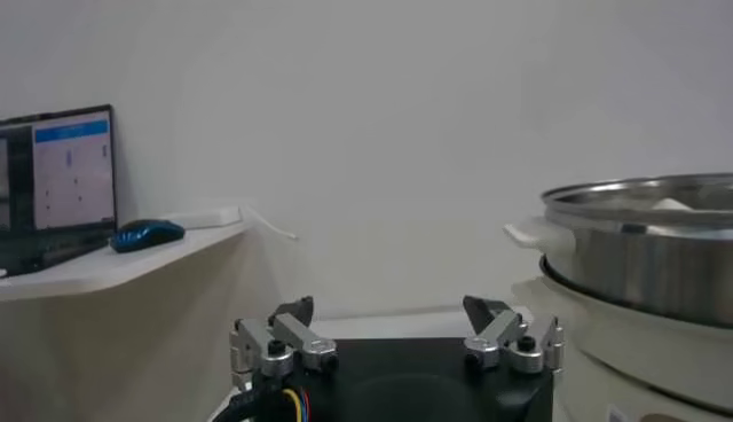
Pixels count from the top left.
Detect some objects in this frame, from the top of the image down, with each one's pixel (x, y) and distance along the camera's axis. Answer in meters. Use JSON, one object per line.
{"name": "laptop", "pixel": [57, 197], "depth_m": 0.710}
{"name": "white power adapter", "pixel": [226, 216], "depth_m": 0.635}
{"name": "blue computer mouse", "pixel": [135, 235], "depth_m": 0.495}
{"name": "stainless steel steamer pot", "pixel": [663, 245], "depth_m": 0.241}

